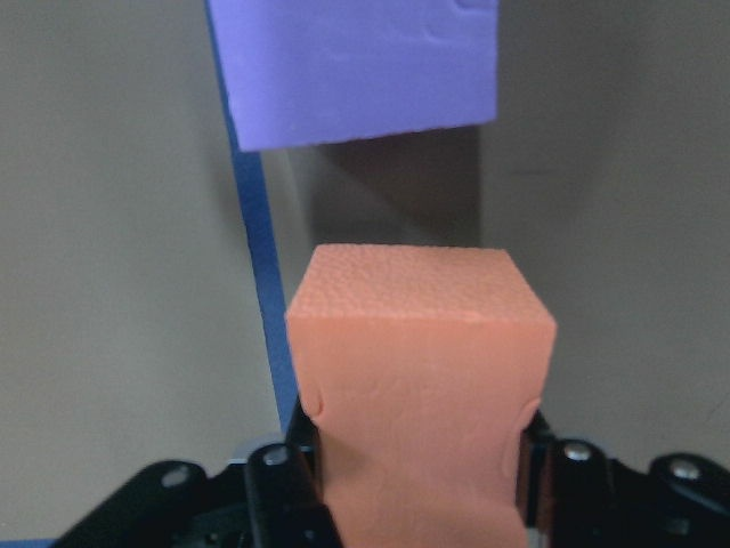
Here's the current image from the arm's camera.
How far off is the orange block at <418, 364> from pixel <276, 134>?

0.058 m

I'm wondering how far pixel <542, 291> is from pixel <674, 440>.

0.091 m

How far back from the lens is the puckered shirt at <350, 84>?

no puckered shirt in view

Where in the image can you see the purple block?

<359, 67>

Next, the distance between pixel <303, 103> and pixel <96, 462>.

0.201 m

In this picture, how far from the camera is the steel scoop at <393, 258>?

not in frame

